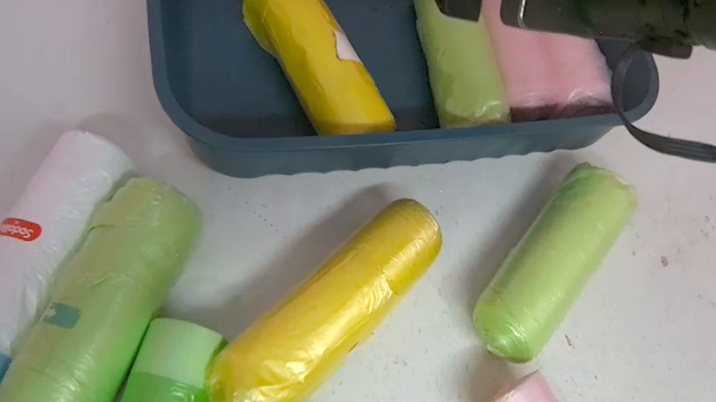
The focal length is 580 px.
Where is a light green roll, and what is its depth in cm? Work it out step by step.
Location: (76, 352)
Endpoints: (52, 300), (137, 344)
Size in the image = √((137 − 52)² + (344 − 300)²) = 96 px
Physical size ≈ 4.5 cm
Depth = focal length × physical size / size in the image = 580 × 4.5 / 96 = 27.2 cm
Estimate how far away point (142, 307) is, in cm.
30.6
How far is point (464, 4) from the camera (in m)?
0.26
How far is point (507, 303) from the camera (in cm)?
35.4
